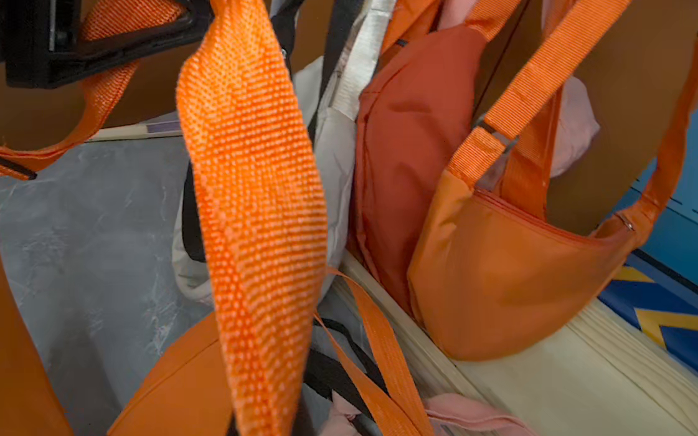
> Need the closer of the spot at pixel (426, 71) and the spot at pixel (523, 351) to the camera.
The spot at pixel (426, 71).
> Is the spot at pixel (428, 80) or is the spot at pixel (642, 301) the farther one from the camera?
The spot at pixel (642, 301).
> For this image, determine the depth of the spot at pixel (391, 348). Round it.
16 inches.
